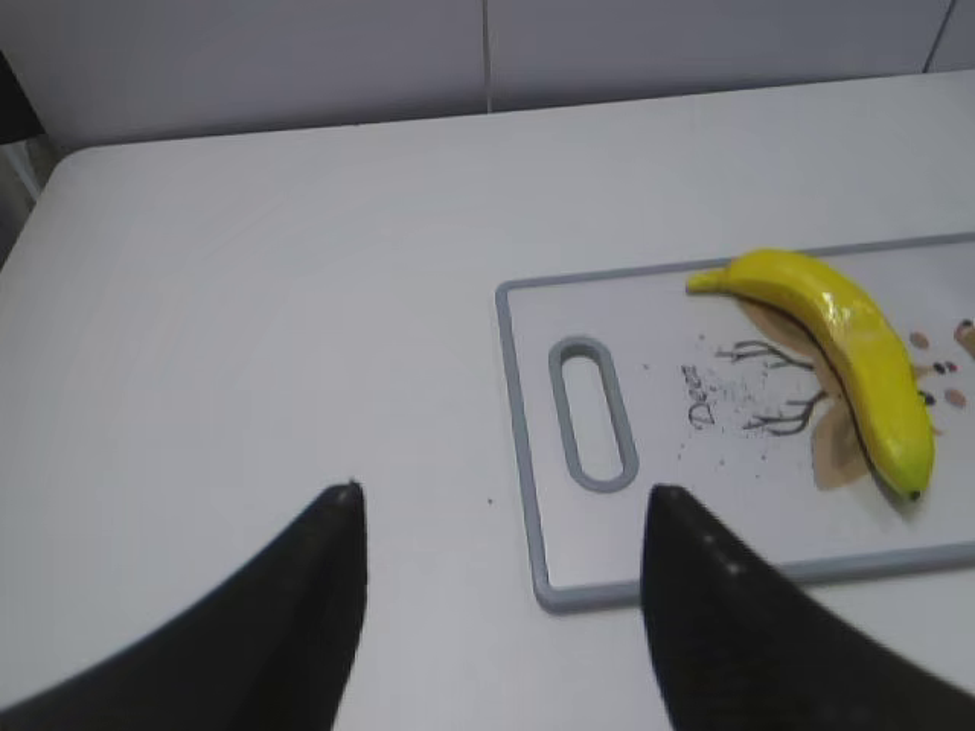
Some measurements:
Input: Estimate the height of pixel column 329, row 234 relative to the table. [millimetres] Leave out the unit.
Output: 0
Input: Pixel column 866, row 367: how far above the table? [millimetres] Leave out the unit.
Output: 32
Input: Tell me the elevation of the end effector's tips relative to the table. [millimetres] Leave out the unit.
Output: 266
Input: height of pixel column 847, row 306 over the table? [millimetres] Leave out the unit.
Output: 36
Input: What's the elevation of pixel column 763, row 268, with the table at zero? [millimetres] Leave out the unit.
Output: 31
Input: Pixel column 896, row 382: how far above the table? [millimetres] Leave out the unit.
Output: 35
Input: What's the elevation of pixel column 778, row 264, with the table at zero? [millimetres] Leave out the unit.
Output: 33
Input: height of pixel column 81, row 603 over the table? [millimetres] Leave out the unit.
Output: 0
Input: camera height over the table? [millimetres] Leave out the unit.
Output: 378
